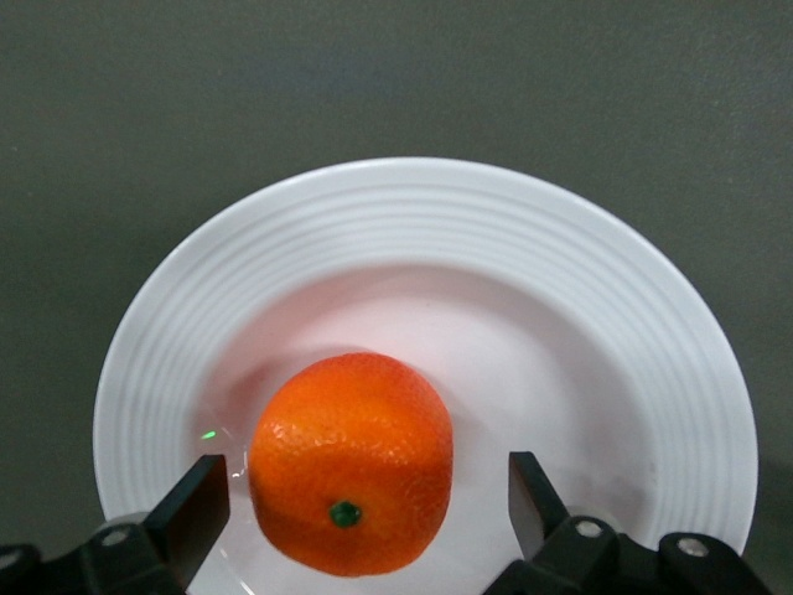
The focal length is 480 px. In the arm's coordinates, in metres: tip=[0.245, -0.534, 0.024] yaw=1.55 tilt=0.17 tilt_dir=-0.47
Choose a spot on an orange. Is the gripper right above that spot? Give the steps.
Orange: pixel (351, 451)
Where the gripper would land: (370, 484)
Error right in the picture ≈ -0.001 m
Error up in the picture ≈ 0.029 m
Picture right, in the arm's axes = (cos(yaw), sin(yaw)) = (cos(1.55), sin(1.55)) = (0.021, 1.000)
Picture up, in the arm's axes = (-sin(yaw), cos(yaw)) = (-1.000, 0.021)
Move = error right × picture right + error up × picture up = -0.001 × (0.021, 1.000) + 0.029 × (-1.000, 0.021) = (-0.029, 0.000) m
Goal = tip + move = (0.245, -0.534) + (-0.029, 0.000) = (0.216, -0.534) m
Length of the move = √((-0.029)² + 0.000²) = 0.029 m
Lined up (within 0.02 m)? 0.029 ≥ 0.02, so no
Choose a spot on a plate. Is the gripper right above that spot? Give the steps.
Plate: pixel (565, 346)
Where the gripper would land: (370, 484)
Error right in the picture ≈ 0.064 m
Error up in the picture ≈ 0.047 m
Picture right, in the arm's axes = (cos(yaw), sin(yaw)) = (cos(1.55), sin(1.55)) = (0.021, 1.000)
Picture up, in the arm's axes = (-sin(yaw), cos(yaw)) = (-1.000, 0.021)
Move = error right × picture right + error up × picture up = 0.064 × (0.021, 1.000) + 0.047 × (-1.000, 0.021) = (-0.046, 0.065) m
Goal = tip + move = (0.245, -0.534) + (-0.046, 0.065) = (0.199, -0.469) m
Length of the move = √((-0.046)² + 0.065²) = 0.080 m
Lined up (within 0.02 m)? 0.080 ≥ 0.02, so no
